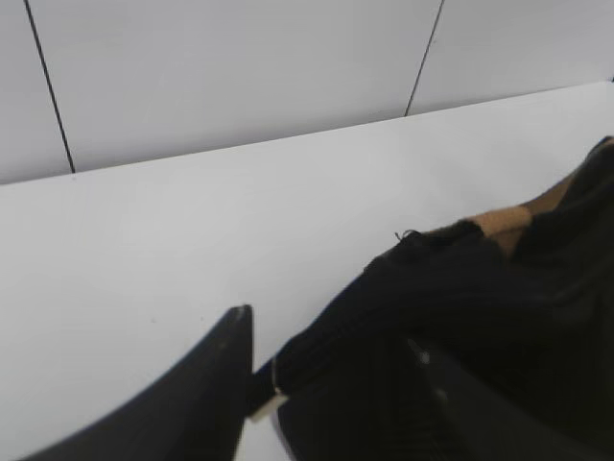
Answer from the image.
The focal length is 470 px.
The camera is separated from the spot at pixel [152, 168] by 47.6cm.
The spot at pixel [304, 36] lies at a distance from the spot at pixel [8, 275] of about 33.4cm.
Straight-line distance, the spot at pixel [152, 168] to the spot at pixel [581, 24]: 57.9cm.
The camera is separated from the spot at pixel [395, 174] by 51.7cm.
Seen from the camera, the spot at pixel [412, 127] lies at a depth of 58.9cm.
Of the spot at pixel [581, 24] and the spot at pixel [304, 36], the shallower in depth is the spot at pixel [304, 36].
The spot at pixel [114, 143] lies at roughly 45.9cm from the camera.
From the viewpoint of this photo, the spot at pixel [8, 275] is 36.6cm away.
